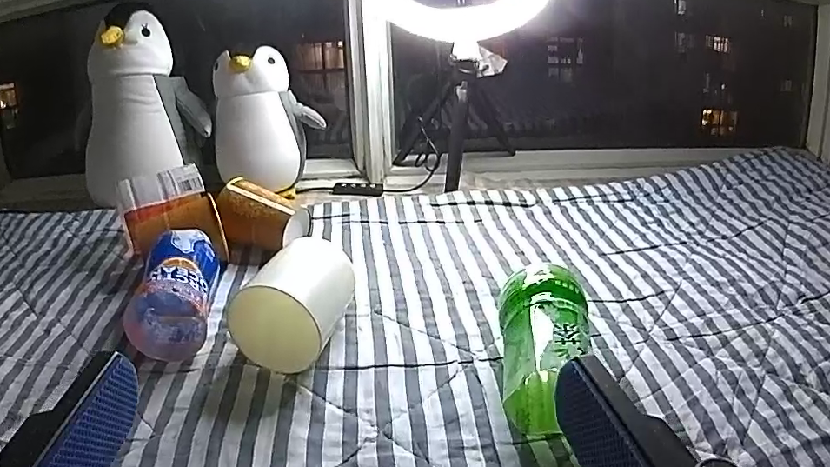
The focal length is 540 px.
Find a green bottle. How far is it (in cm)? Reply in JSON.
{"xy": [541, 299], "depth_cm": 32.9}
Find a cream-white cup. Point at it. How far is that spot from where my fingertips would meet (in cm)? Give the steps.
Where the fingertips would meet: pixel (348, 352), depth ≈ 12.9 cm
Cream-white cup: pixel (290, 307), depth ≈ 34.8 cm
Ahead = object depth - fingertip depth = 34.8 - 12.9 = 21.9 cm
Right of the fingertips ≈ -3.6 cm
Down from the fingertips ≈ 3.1 cm
Straight-line distance = √(ahead² + right² + down²) = √(21.9² + (-3.6)² + 3.1²) = 22.4 cm
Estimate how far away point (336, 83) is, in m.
0.768
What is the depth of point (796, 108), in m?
0.732
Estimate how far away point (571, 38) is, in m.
0.725
